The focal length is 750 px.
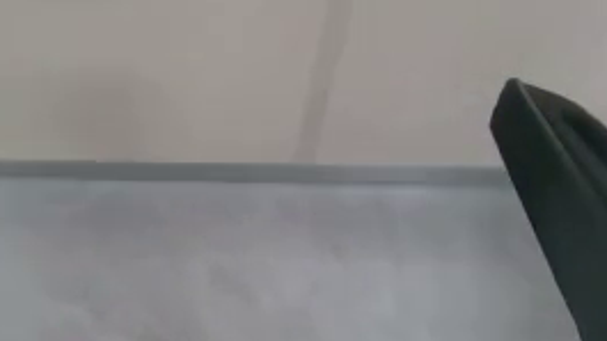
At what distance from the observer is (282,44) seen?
687 millimetres

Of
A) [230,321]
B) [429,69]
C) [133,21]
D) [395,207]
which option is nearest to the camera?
[133,21]

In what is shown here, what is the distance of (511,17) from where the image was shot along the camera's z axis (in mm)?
688

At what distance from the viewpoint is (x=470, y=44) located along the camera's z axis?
0.712 m

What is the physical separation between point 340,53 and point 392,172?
0.230 meters

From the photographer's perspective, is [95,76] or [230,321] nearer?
[95,76]

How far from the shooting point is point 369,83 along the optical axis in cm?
74.4

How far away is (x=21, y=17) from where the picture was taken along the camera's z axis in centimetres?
62.5

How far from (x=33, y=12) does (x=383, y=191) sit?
51.6 centimetres

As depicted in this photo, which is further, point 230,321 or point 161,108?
point 230,321

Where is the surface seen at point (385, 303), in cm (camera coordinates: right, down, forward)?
(8.9, 15.4, 88.7)

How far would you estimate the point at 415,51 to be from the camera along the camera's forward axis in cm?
71.4

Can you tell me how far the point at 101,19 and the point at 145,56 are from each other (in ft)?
0.195

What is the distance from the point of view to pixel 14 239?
2.802 feet

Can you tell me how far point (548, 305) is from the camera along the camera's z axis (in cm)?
92.1

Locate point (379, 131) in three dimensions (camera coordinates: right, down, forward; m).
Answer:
(0.075, -0.041, 0.810)

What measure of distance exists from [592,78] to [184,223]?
1.545ft

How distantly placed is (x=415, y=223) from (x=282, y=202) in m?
0.165

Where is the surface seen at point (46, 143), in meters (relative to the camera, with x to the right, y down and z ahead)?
(-0.279, -0.029, 0.767)

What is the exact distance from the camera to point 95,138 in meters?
0.769

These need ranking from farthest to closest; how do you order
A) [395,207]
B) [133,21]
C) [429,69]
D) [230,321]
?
[395,207]
[230,321]
[429,69]
[133,21]

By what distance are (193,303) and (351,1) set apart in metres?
0.396

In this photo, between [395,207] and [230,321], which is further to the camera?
[395,207]
